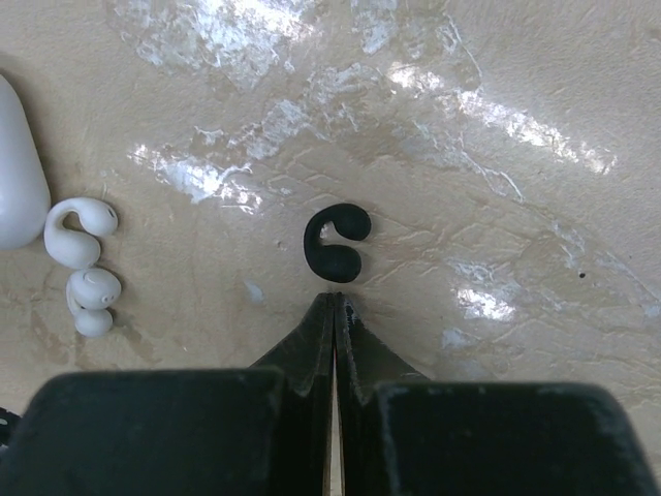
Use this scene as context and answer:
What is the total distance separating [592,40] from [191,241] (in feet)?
0.483

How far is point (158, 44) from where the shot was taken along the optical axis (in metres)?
0.136

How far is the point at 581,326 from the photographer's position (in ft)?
0.465

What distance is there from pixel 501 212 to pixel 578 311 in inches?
1.78

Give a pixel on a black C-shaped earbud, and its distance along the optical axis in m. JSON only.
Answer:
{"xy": [336, 243], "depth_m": 0.145}

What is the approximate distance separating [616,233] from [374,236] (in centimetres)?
7.9

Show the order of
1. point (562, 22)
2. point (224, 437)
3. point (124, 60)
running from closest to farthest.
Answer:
point (224, 437) < point (562, 22) < point (124, 60)

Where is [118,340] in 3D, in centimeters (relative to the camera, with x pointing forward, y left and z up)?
(17.0, 9.3, -3.6)

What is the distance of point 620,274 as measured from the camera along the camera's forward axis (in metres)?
0.135

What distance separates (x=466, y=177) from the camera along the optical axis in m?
0.134

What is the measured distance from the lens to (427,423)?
0.102 ft

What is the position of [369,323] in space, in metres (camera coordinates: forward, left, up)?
(0.152, -0.011, -0.026)

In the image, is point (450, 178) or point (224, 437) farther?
point (450, 178)

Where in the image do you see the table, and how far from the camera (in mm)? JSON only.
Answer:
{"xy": [515, 207], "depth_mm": 134}

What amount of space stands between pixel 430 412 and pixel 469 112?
118 mm

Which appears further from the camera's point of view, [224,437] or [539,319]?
[539,319]

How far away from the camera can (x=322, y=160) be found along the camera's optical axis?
139mm

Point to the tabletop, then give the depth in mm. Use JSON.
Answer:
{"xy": [537, 165], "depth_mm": 130}

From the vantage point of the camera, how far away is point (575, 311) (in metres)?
0.141

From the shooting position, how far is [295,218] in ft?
0.477
